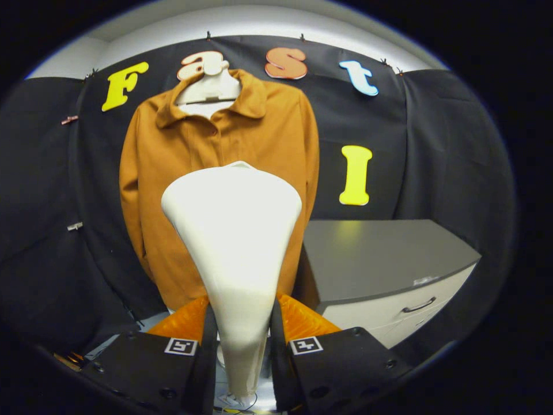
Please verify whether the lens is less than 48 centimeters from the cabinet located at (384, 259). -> Yep
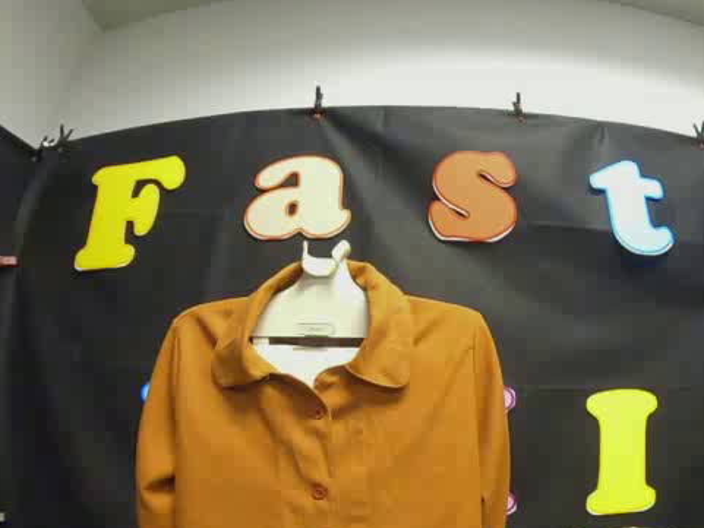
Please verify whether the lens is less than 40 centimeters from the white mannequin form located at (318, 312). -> Nope
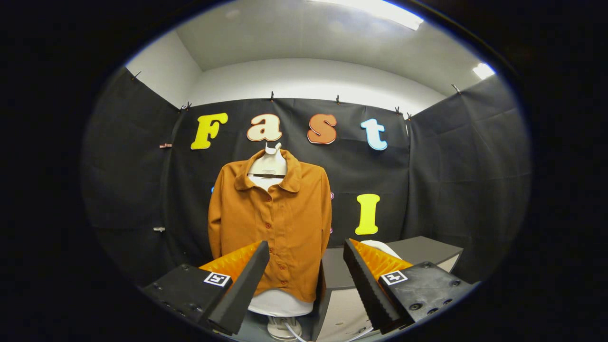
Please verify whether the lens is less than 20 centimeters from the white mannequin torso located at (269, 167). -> Nope
